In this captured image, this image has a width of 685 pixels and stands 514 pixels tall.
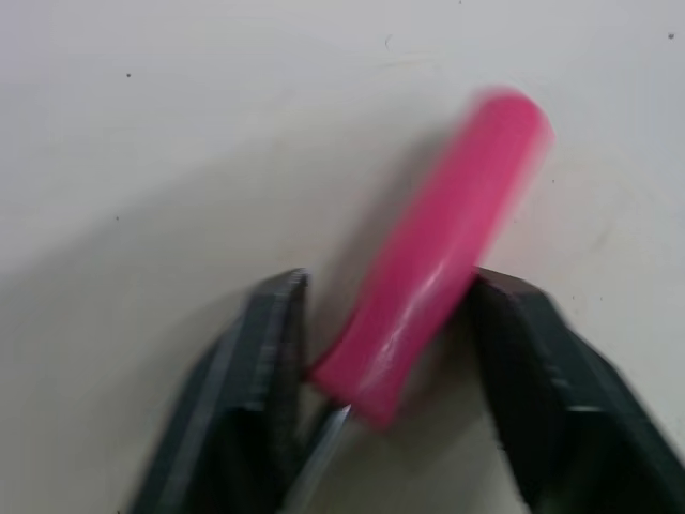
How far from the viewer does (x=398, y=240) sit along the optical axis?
93mm

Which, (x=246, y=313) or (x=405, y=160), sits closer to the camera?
(x=246, y=313)

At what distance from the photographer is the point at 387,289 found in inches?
3.36

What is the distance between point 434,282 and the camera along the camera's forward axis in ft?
0.278

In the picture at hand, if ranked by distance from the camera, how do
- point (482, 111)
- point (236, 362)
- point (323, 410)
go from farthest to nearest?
1. point (482, 111)
2. point (323, 410)
3. point (236, 362)

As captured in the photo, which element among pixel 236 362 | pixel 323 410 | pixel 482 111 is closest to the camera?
pixel 236 362

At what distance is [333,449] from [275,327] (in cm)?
2.9

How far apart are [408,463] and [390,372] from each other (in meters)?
0.019

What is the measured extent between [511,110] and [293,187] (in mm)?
60

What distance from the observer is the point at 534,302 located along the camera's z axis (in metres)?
0.078

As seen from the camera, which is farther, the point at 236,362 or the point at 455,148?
the point at 455,148

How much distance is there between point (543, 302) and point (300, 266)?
2.16 inches

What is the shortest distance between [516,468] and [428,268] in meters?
0.040

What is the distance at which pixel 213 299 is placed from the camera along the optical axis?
10.1 centimetres

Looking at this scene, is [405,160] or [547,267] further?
[405,160]

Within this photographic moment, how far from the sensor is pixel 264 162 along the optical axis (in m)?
0.125

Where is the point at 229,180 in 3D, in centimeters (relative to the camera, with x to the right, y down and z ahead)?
(-3.3, -2.2, 12.2)

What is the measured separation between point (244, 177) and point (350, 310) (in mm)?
53

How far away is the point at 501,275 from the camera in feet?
0.317

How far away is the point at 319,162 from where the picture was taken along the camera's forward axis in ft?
0.403

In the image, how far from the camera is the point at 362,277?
0.100 m

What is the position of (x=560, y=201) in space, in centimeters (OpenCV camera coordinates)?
(5.8, -1.4, 11.0)

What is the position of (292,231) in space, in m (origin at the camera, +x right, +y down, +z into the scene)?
(-0.013, -0.006, 0.110)
